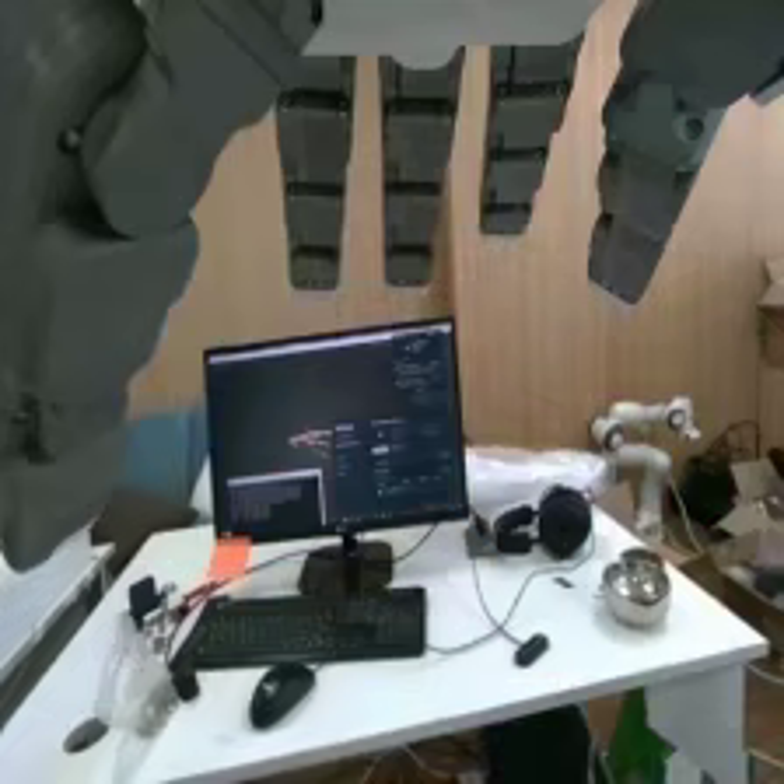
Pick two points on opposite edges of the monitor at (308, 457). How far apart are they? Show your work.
Physical size: about 53.8 cm
Endpoints: (211, 464), (462, 446)
Size in pixels = sqrt((462 - 211)^2 + (464 - 446)^2) = 252 px
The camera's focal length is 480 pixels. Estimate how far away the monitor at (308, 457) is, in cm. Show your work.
Depth = focal length * physical size / size in pixels = 480 * 53.8 / 252 = 102.5 cm
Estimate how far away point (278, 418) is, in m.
1.025
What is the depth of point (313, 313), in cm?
272.3
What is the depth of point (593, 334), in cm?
281.5
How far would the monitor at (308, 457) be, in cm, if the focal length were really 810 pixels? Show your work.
Depth = focal length * physical size / size in pixels = 810 * 53.8 / 252 = 172.9 cm
